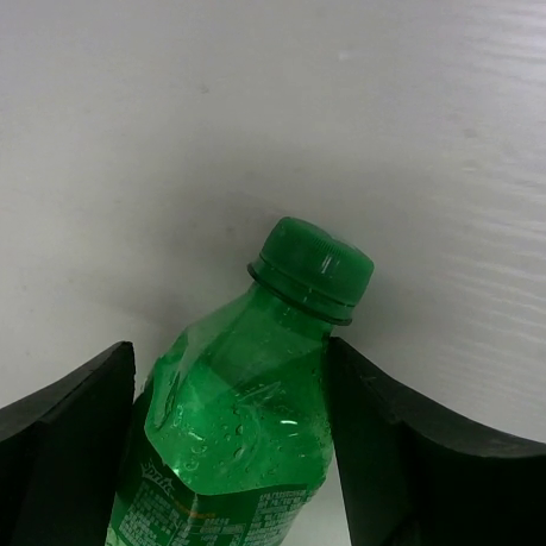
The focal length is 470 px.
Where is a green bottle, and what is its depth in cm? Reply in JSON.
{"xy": [245, 416], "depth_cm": 11.5}
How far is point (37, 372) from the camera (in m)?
0.21
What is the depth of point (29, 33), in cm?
16.3
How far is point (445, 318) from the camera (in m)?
0.14
